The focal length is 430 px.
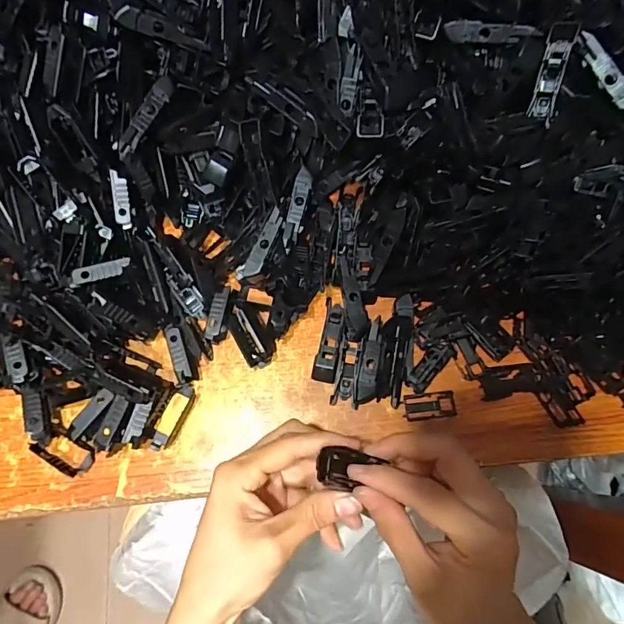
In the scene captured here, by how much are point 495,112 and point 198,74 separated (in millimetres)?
234

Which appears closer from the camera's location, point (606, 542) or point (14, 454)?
point (14, 454)

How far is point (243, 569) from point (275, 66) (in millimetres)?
339

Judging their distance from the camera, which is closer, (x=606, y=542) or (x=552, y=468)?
(x=606, y=542)

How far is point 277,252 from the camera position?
13.87 inches

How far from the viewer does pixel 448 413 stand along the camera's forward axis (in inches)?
13.01

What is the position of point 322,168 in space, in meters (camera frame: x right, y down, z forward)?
(0.008, -0.116, 0.351)

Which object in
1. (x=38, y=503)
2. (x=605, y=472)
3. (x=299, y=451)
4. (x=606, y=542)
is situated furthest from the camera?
(x=605, y=472)

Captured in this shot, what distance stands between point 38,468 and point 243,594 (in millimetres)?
201

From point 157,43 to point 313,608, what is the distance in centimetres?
48.0

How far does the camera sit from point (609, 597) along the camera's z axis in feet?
2.55

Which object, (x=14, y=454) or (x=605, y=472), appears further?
(x=605, y=472)

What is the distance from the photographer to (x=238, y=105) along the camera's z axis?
0.34 metres

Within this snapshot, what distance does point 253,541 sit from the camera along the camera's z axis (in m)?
0.23

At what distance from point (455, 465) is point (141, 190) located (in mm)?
305

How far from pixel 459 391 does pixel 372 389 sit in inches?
2.79

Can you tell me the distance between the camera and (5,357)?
328 millimetres

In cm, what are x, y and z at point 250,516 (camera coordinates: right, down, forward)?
(-3.4, 11.1, 23.6)

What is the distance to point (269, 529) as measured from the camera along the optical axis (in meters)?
0.23

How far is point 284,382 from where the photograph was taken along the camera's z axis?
346 millimetres

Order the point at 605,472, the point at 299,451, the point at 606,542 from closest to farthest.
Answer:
the point at 299,451
the point at 606,542
the point at 605,472

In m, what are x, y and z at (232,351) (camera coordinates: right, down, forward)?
(-0.065, 0.033, 0.355)

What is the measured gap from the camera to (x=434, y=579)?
21.9 cm
